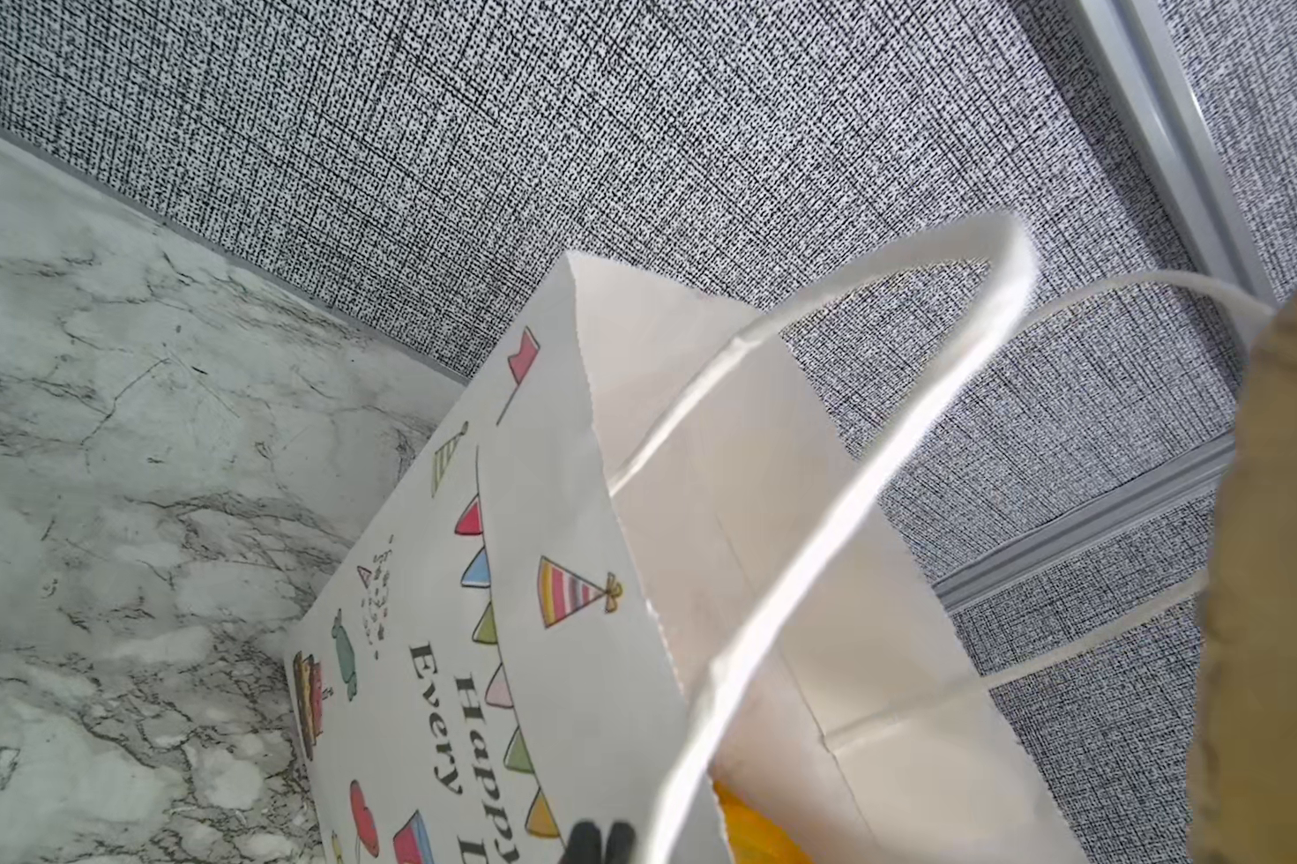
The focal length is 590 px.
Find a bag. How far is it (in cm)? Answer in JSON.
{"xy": [516, 625], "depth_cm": 15.3}
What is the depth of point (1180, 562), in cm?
68.4
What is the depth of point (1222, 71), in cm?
41.5
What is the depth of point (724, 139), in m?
0.43
